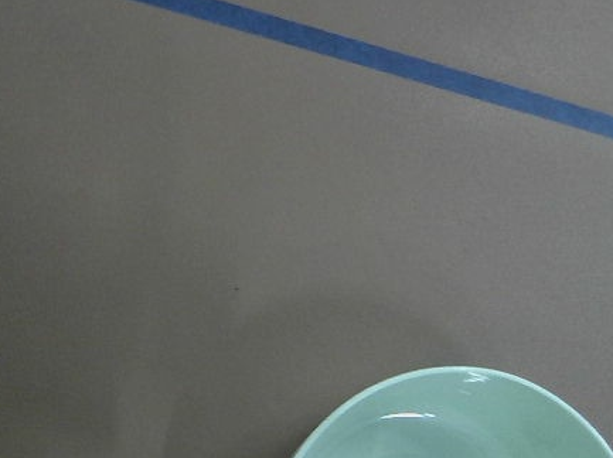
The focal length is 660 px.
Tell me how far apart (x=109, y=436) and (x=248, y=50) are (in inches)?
5.69

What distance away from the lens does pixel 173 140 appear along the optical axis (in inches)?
9.15

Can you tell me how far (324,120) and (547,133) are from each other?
0.304 ft

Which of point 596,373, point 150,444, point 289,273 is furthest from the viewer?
point 596,373

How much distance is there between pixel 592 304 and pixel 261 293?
0.428ft

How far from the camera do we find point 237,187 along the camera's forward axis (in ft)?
0.770

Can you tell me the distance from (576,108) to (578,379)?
4.30 inches

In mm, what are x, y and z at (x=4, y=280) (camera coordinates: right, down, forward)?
(-98, 17, 211)

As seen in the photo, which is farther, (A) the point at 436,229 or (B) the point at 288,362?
(A) the point at 436,229

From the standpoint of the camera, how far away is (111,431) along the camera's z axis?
0.211m

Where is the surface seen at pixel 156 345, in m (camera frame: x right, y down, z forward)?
(-0.050, 0.039, 0.219)

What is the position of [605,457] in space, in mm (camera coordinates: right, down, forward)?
(97, 74, 217)

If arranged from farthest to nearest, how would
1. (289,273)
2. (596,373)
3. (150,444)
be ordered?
(596,373) > (289,273) > (150,444)

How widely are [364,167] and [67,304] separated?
0.116 meters

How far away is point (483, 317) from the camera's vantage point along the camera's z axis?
24.8 cm

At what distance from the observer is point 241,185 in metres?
0.235

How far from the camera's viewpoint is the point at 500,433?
22.7 centimetres

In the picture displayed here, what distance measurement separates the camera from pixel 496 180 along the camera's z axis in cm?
25.9

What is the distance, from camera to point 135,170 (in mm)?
227

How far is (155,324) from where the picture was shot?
0.220 metres

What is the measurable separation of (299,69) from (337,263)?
7.5 centimetres

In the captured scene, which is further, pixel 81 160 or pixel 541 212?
pixel 541 212

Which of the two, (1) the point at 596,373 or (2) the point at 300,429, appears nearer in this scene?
(2) the point at 300,429
